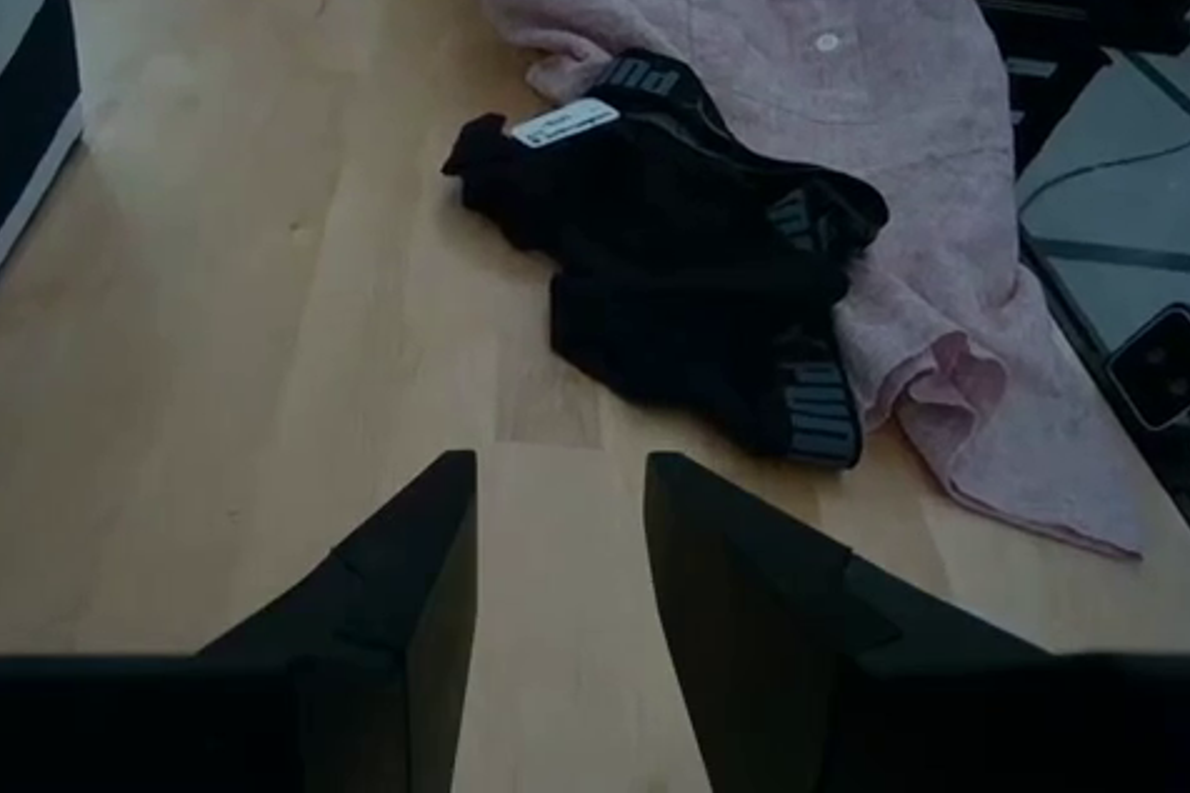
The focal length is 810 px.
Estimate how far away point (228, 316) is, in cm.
34.2
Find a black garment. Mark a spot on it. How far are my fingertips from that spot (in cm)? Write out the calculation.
Where the fingertips would meet: at (566, 492), depth ≈ 11.0 cm
Black garment: at (688, 268), depth ≈ 34.5 cm
Ahead = object depth - fingertip depth = 34.5 - 11.0 = 23.5 cm
Right of the fingertips ≈ 7.4 cm
Down from the fingertips ≈ -5.4 cm
Distance = sqrt(ahead^2 + right^2 + down^2) = sqrt(23.5^2 + 7.4^2 + (-5.4)^2) = 25.2 cm
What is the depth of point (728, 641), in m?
0.079
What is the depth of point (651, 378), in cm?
33.2
